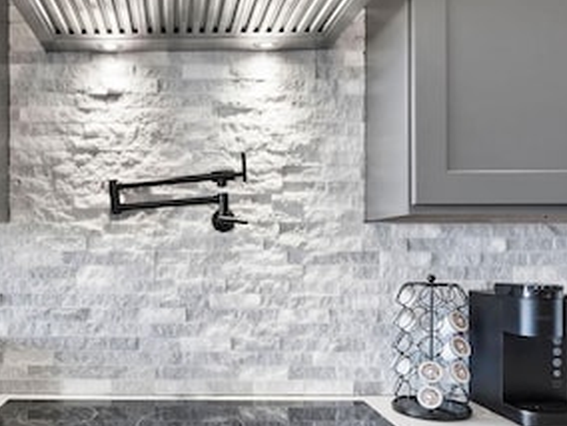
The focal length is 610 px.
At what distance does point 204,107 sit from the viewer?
1.71 metres

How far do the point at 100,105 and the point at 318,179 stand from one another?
2.10 ft

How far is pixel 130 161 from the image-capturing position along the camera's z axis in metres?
1.67

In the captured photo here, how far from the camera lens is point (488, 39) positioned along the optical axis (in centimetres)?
145

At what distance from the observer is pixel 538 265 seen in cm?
184

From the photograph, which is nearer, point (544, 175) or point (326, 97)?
point (544, 175)

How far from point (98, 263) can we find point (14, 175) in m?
0.34

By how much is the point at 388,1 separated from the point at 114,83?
0.73 meters

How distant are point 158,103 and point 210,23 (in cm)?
27

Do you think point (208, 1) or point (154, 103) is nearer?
point (208, 1)

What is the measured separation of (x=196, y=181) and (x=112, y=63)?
0.41 meters

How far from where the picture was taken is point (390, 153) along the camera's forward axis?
1545 millimetres

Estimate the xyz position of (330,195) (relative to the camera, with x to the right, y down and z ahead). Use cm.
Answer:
(12, -5, 176)

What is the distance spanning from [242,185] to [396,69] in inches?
19.4

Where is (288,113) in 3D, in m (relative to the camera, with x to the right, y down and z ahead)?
(0.00, -0.27, 1.75)

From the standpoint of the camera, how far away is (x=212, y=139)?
5.60 feet

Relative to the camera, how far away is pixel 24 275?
1601mm

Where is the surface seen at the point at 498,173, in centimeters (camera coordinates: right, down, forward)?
(45, -8, 143)

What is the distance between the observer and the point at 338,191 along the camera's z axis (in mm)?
1766

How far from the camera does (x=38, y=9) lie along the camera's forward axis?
1.35 m
